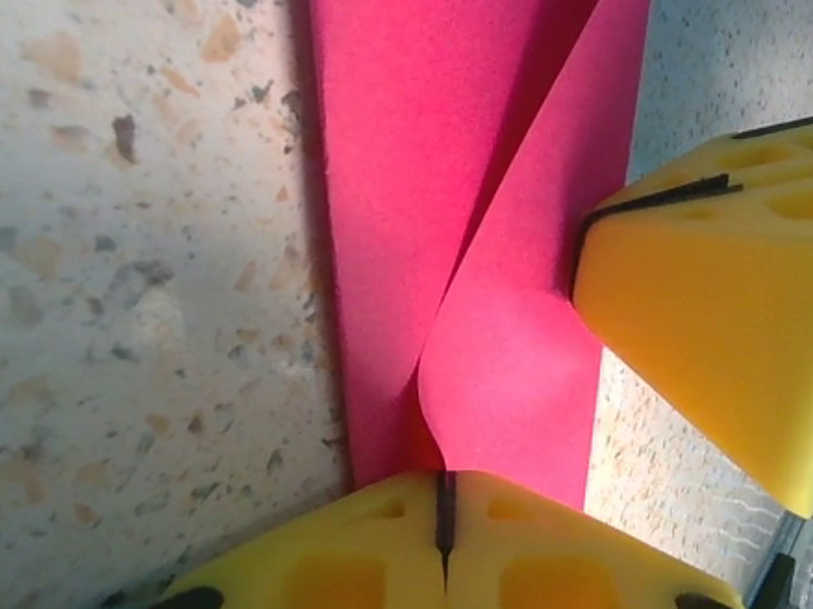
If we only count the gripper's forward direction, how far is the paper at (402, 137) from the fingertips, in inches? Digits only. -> 0.3
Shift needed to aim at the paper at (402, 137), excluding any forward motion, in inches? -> 0.2 to the left; 1.9 up
